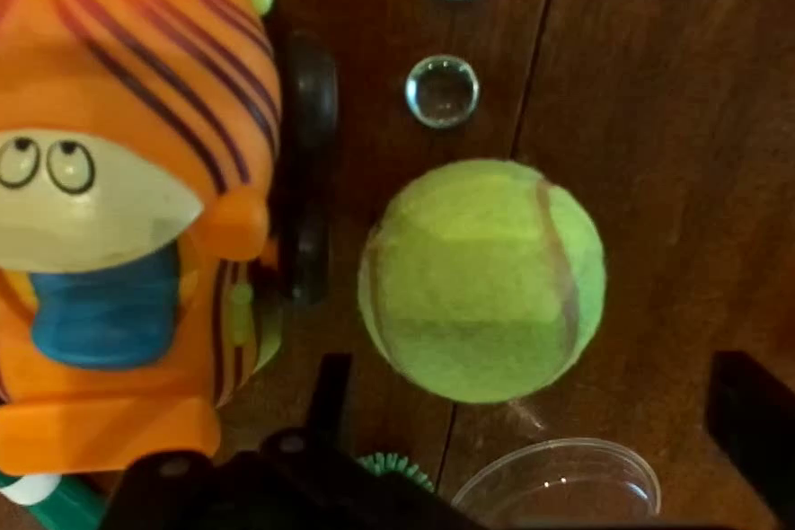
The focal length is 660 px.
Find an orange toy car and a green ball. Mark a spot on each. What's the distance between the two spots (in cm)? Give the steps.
Orange toy car: pixel (61, 86), depth ≈ 10.9 cm
Green ball: pixel (481, 270), depth ≈ 14.4 cm
Gap in the image plane ≈ 7.9 cm
Depth gap = 14.4 - 10.9 = 3.5 cm
Distance = sqrt(gap in the image plane^2 + depth gap^2) = sqrt(7.9^2 + 3.5^2) = 8.6 cm
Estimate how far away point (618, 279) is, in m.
0.218
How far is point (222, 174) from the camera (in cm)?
12.1
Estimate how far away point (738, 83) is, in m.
0.189
